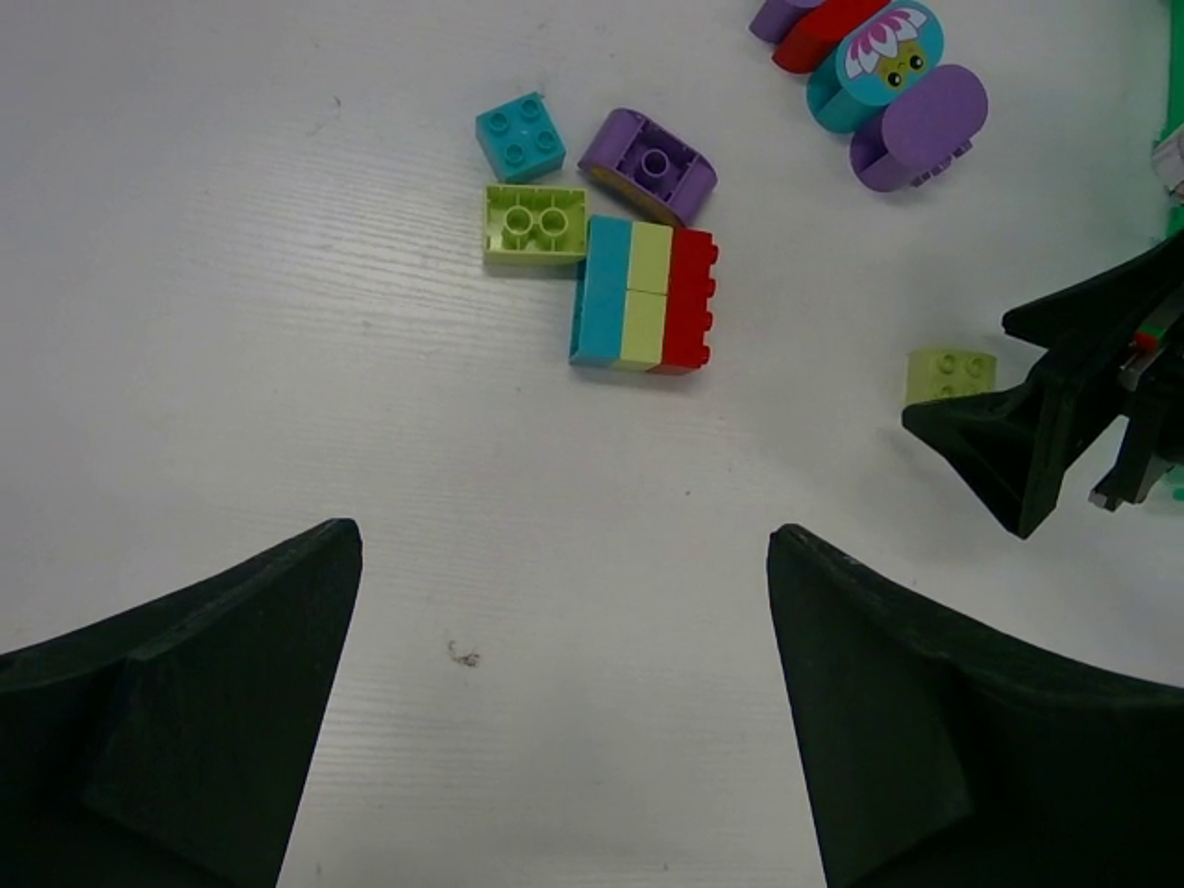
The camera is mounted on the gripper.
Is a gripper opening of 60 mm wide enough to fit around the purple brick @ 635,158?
Yes.
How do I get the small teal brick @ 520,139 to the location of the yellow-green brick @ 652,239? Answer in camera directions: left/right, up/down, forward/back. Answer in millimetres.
Right 60 mm, then down 47 mm, then back 3 mm.
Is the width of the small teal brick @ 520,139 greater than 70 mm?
No.
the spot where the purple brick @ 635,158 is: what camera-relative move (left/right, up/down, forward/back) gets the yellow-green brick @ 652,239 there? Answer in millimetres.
Left 6 mm, then up 43 mm, then forward 15 mm.
